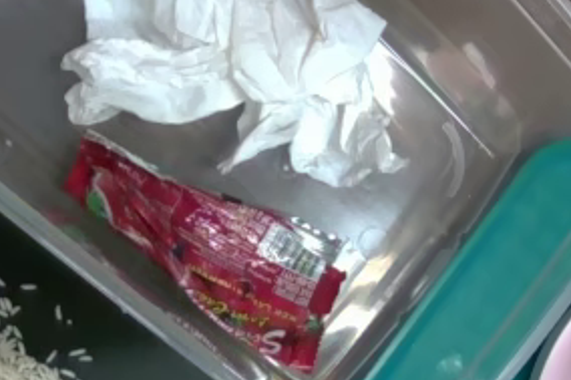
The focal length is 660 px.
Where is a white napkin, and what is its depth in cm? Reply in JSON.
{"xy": [222, 35], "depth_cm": 26.2}
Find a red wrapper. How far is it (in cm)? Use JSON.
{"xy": [244, 258], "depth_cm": 30.4}
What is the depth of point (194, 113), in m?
0.279
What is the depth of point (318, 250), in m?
0.315
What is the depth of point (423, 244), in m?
0.336
